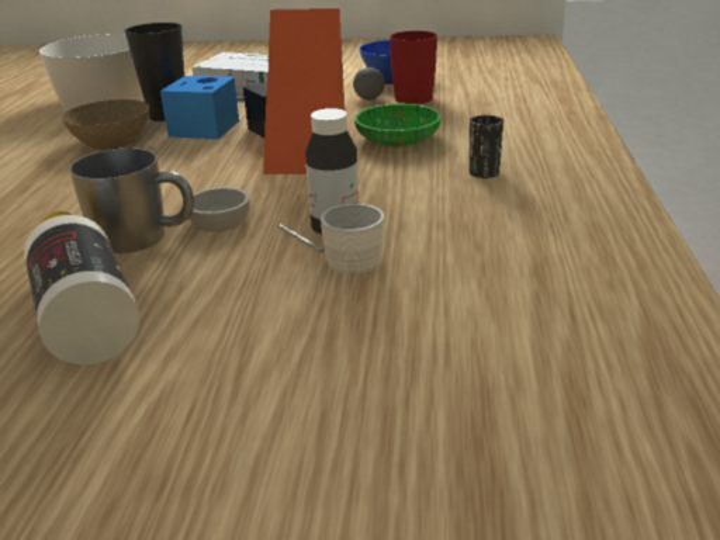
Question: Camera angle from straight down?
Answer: ~61°.

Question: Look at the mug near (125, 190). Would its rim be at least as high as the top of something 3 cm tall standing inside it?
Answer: Yes.

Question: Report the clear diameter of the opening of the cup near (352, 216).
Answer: ~5 cm.

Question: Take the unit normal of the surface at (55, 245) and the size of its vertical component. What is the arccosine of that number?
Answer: ~15°.

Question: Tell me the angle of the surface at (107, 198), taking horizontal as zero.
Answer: ~87°.

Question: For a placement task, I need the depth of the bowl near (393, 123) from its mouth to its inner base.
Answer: ~2 cm.

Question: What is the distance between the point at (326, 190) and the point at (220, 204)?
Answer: ~13 cm.

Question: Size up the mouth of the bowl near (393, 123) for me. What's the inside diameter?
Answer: ~9 cm.

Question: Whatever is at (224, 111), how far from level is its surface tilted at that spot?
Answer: ~90°.

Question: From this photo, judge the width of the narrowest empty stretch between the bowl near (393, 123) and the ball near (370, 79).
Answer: ~9 cm.

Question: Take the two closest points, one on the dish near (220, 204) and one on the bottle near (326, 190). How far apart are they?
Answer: ~6 cm.

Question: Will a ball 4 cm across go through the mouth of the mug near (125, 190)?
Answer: Yes.

